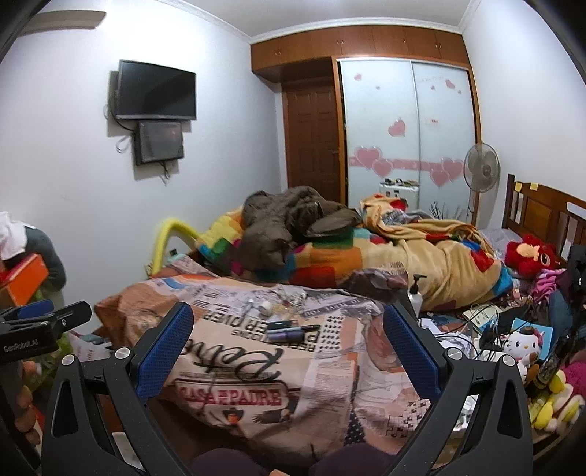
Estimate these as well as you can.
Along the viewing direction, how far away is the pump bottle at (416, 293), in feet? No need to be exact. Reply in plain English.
That's 2 feet.
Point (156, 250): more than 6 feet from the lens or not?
No
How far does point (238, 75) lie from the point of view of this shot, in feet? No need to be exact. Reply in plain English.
The camera is 6 feet from point (238, 75).
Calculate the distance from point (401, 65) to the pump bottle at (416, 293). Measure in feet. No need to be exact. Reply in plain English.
That's roughly 8 feet.
